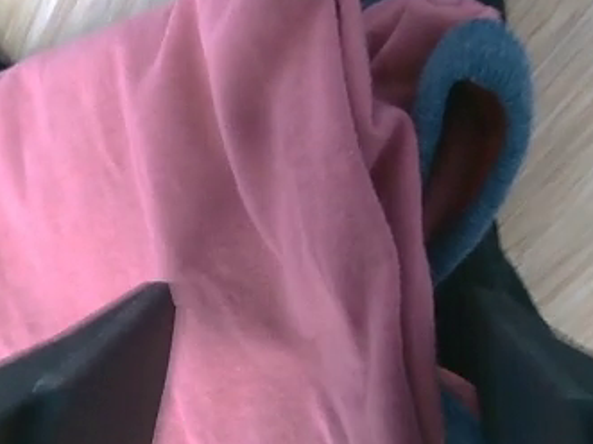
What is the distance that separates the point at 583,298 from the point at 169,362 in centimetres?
11.2

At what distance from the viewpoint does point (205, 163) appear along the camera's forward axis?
0.147m

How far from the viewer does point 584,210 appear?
0.182m

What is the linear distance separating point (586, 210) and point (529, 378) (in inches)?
3.73

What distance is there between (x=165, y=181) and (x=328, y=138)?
0.138 feet

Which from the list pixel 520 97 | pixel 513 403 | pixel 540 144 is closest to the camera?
pixel 513 403

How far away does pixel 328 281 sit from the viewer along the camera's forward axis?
0.426 ft

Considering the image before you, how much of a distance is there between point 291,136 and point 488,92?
0.040m

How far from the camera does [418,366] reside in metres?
0.126

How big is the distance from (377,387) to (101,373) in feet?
0.161

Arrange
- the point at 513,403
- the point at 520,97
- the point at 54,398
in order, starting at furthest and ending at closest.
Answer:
the point at 520,97, the point at 513,403, the point at 54,398

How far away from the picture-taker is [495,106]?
0.137 meters

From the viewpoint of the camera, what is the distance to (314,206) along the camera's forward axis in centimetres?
12.7

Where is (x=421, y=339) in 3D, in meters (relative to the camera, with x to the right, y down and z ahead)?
(0.023, 0.021, 0.126)

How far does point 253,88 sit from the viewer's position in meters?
0.130

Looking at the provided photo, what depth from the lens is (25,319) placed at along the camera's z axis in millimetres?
209

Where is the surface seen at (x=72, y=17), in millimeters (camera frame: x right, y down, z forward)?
(-72, -66, 229)

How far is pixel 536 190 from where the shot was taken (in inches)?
7.32

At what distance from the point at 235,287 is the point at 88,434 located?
5.6 cm

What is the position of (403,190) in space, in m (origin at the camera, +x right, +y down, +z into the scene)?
(0.019, -0.006, 0.126)

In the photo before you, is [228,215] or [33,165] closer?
[228,215]

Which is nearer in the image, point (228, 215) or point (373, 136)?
point (373, 136)

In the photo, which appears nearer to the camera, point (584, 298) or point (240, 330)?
point (240, 330)
